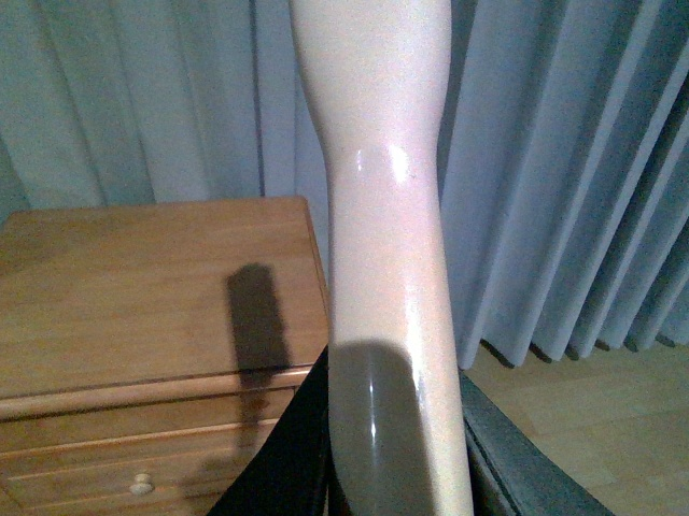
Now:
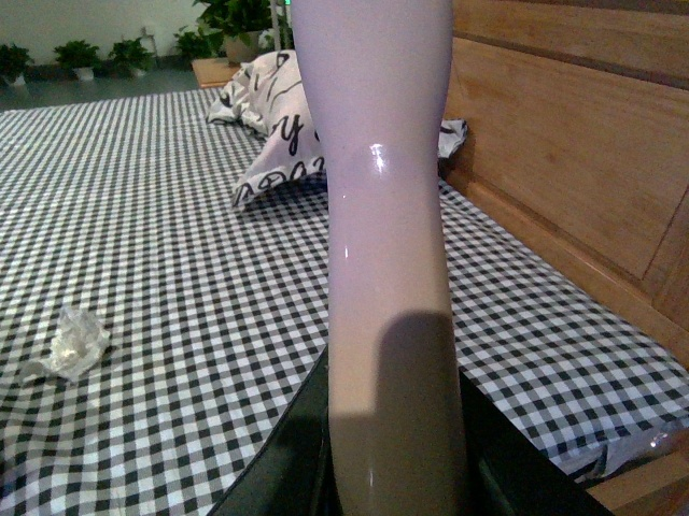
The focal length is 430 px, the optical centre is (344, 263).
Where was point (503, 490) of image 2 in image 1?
on the gripper
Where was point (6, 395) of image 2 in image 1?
out of view
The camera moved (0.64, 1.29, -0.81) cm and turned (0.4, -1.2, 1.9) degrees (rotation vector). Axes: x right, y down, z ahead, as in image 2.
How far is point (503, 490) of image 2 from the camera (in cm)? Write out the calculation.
Match in image 1: it moves with the camera, so can't triangulate
Estimated depth ≈ 6.0 cm
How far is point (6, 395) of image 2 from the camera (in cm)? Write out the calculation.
Match in image 1: out of view, so can't triangulate
Estimated depth ≈ 42.2 cm
